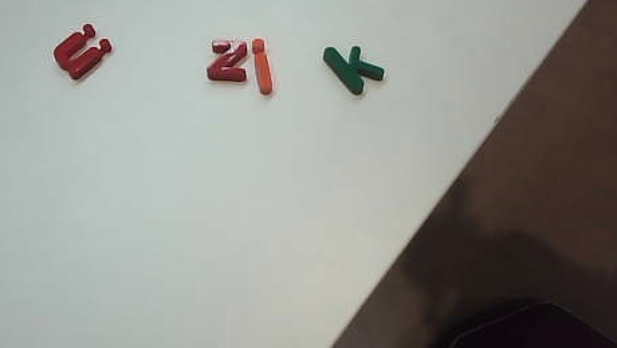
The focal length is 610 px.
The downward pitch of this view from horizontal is 68°.
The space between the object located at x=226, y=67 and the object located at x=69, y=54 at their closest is 57 millimeters.
